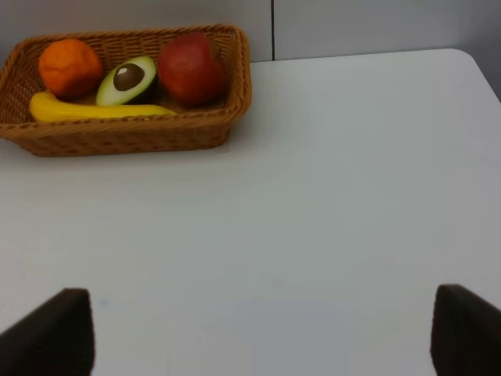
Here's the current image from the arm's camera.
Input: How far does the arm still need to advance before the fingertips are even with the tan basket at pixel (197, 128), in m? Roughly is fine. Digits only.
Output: 0.38
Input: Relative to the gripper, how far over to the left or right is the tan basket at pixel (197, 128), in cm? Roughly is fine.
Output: 6 to the left
